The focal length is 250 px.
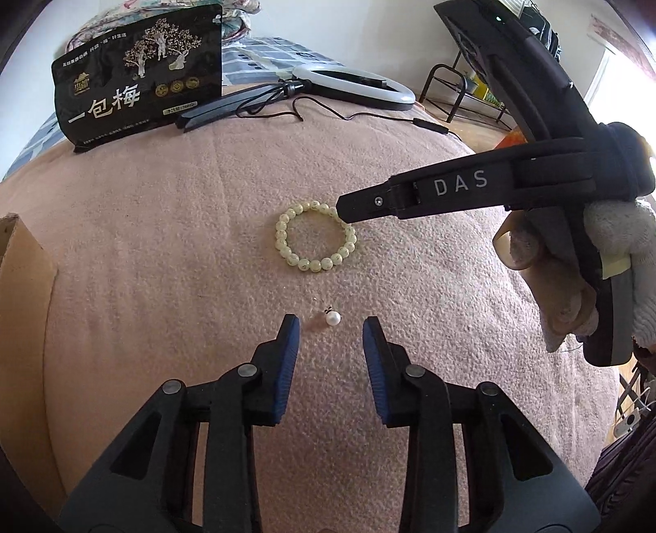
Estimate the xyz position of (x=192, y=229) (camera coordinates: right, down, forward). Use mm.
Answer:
(-99, -21, 163)

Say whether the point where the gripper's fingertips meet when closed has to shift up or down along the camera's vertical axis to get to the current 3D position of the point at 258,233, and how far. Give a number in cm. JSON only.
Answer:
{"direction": "up", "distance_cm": 5.2}

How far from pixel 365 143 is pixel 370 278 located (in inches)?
7.46

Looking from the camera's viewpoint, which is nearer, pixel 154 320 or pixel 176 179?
pixel 154 320

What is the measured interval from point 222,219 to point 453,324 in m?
0.184

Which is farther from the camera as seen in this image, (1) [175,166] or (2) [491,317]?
(1) [175,166]

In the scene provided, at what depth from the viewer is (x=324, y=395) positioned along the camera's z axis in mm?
120

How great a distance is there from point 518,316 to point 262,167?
0.895 feet

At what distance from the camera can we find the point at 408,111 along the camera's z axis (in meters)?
0.401

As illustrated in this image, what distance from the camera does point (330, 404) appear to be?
11.8cm

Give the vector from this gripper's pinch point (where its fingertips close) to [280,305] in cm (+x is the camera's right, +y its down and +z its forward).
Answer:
(-2.8, -0.7, 1.5)

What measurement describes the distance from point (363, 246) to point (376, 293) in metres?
0.039

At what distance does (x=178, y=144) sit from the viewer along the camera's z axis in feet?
0.722

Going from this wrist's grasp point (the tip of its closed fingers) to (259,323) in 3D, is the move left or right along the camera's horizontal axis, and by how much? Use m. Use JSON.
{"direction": "left", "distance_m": 0.039}

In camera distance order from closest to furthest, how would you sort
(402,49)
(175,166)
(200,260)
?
(200,260) → (175,166) → (402,49)

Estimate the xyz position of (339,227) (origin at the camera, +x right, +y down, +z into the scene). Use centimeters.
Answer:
(0.8, -2.3, 19.0)

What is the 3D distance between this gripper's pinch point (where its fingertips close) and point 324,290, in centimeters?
3.1

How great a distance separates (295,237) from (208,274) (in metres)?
0.066

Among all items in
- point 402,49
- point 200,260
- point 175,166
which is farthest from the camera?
point 402,49

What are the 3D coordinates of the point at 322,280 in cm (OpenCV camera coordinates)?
(-0.4, 1.4, 16.1)

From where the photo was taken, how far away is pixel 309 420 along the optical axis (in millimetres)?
110

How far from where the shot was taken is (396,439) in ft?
0.361

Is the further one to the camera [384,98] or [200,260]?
[384,98]

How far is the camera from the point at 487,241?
0.223 metres

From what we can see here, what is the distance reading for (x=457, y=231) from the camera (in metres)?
0.218

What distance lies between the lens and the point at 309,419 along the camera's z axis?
0.364 feet

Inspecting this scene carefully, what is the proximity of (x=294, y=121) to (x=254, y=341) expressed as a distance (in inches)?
10.49
